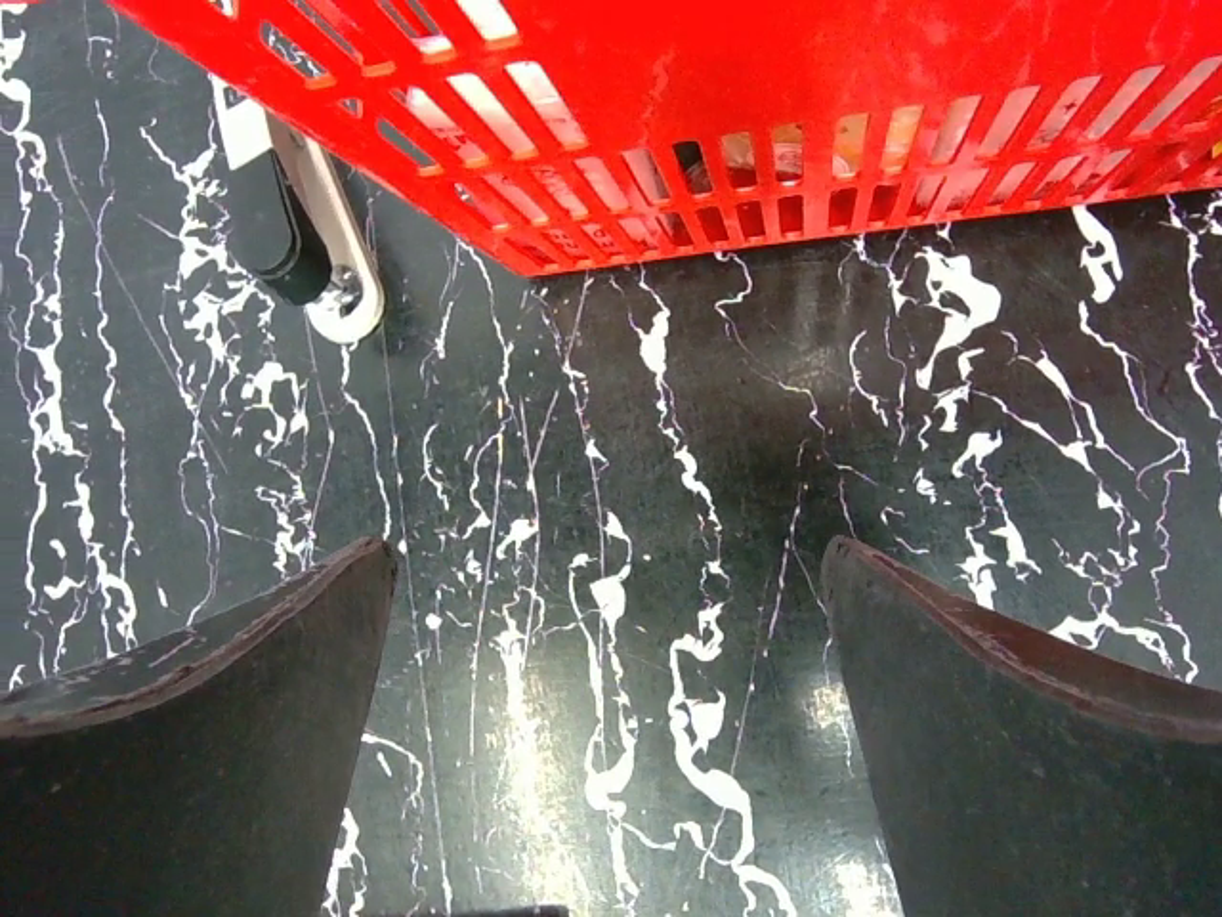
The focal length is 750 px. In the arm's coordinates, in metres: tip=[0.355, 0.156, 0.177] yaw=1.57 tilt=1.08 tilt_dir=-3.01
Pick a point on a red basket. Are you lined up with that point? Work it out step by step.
Red basket: pixel (764, 96)
Going straight down, the gripper lands at: (715, 588)
Offset right in the image ≈ 0.034 m
Offset up in the image ≈ 0.122 m
Image right, in the arm's axes = (cos(yaw), sin(yaw)) = (cos(1.57), sin(1.57)) = (0.001, 1.000)
Image up, in the arm's axes = (-sin(yaw), cos(yaw)) = (-1.000, 0.001)
Move = offset right × image right + offset up × image up = 0.034 × (0.001, 1.000) + 0.122 × (-1.000, 0.001) = (-0.122, 0.034) m
New position = tip + move = (0.355, 0.156) + (-0.122, 0.034) = (0.233, 0.190) m
Length of the move = √((-0.122)² + 0.034²) = 0.127 m
Lined up (within 0.02 m)? 0.127 ≥ 0.02, so no
